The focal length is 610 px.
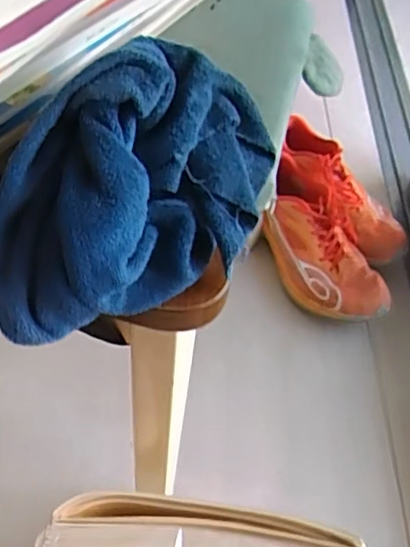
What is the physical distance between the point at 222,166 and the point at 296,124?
677 mm

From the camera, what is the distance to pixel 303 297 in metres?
0.823

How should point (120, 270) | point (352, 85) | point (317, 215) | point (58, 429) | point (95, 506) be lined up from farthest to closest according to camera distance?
point (352, 85) > point (317, 215) > point (58, 429) > point (95, 506) > point (120, 270)

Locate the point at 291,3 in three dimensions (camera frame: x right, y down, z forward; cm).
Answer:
(6.5, -20.4, 47.1)

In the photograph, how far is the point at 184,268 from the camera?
0.290 m

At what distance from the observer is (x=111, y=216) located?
26.1 cm

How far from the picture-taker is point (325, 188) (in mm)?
849

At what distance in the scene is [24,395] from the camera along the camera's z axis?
2.404 ft

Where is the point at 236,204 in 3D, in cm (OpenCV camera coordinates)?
(1.5, -3.4, 30.0)

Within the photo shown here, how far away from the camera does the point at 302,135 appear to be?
0.946m

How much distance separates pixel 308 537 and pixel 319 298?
1.565 feet

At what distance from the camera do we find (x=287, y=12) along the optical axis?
18.79 inches

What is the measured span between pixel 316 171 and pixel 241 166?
1.973ft

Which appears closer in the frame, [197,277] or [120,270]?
[120,270]

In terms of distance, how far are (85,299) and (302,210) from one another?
613 mm

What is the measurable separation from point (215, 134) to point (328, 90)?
15.7 centimetres

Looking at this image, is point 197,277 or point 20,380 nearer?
point 197,277

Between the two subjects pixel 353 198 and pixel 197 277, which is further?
pixel 353 198

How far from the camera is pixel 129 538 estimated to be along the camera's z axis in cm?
34.4

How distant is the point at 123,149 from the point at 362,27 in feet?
5.391

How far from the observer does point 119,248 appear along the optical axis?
0.266 m

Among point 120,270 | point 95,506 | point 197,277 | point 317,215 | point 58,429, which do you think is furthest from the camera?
point 317,215

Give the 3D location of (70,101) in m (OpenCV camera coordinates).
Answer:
(-0.061, -0.078, 0.279)
